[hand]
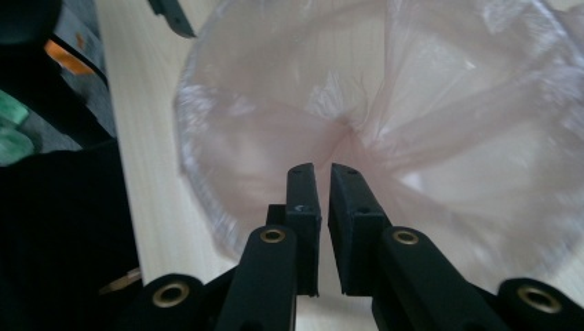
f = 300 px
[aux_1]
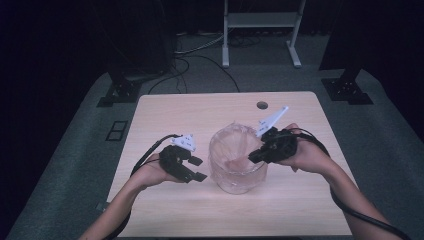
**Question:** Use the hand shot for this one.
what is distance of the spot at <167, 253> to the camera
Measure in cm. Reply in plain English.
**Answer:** The range from the camera to the spot at <167, 253> is 26.2 cm.

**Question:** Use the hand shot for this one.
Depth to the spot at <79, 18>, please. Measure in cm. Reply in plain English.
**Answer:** The distance between the lens and the spot at <79, 18> is 122.7 cm.

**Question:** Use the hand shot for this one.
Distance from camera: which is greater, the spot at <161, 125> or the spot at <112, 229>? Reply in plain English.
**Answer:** Comparing the spot at <161, 125> with the spot at <112, 229>, the object at greater depth is the spot at <112, 229>.

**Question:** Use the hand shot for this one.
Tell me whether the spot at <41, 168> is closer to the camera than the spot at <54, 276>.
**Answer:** No.

